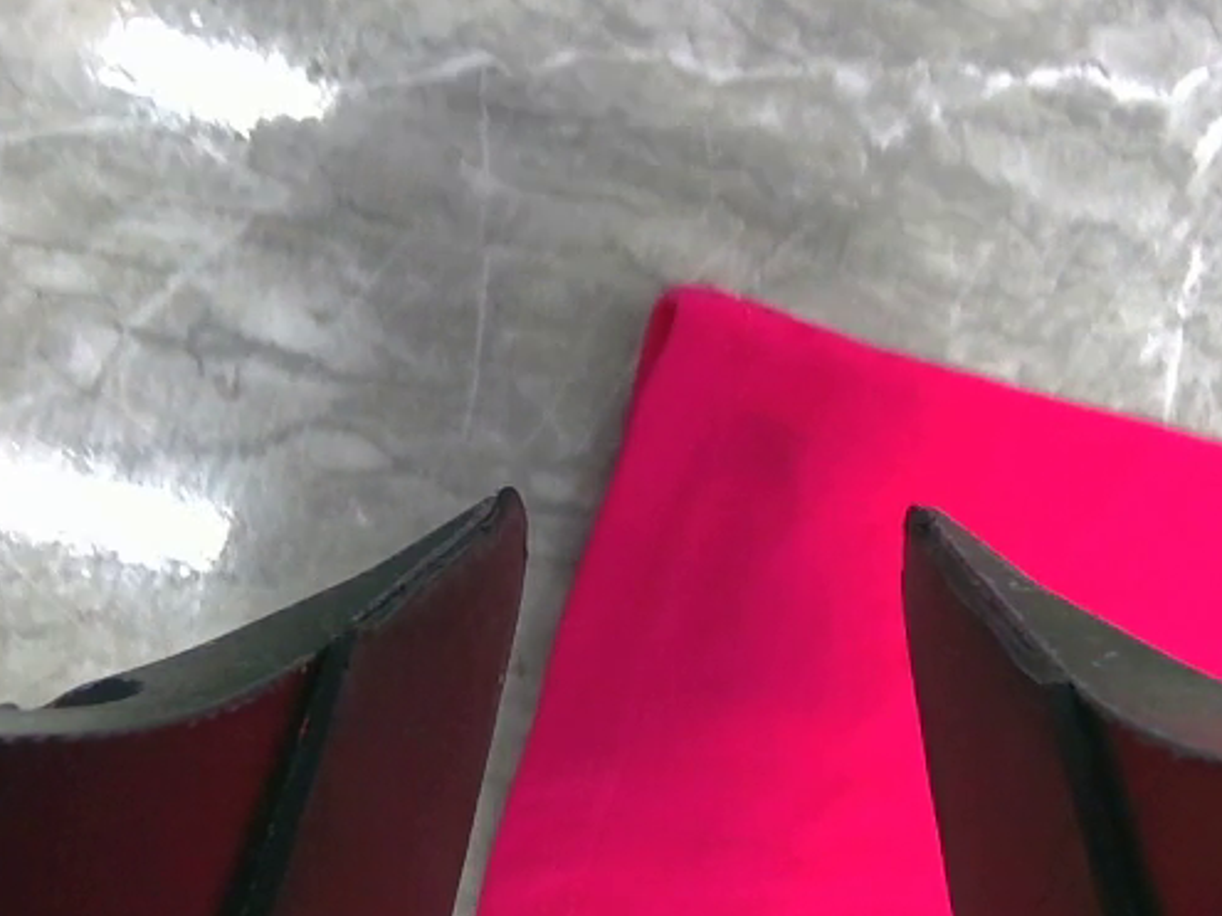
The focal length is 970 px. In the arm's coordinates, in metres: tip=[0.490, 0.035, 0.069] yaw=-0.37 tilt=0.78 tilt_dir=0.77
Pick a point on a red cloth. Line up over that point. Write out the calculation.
Red cloth: pixel (717, 828)
Spot straight below the gripper: (627, 453)
Error right in the picture ≈ 0.021 m
Error up in the picture ≈ -0.092 m
Picture right, in the arm's axes = (cos(yaw), sin(yaw)) = (cos(-0.37), sin(-0.37)) = (0.932, -0.362)
Picture up, in the arm's axes = (-sin(yaw), cos(yaw)) = (0.362, 0.932)
Move = error right × picture right + error up × picture up = 0.021 × (0.932, -0.362) + (-0.092) × (0.362, 0.932) = (-0.014, -0.093) m
New position = tip + move = (0.490, 0.035) + (-0.014, -0.093) = (0.476, -0.058) m
Distance to move = √((-0.014)² + (-0.093)²) = 0.094 m
Lined up before moving (within 0.02 m)? 0.094 ≥ 0.02, so no
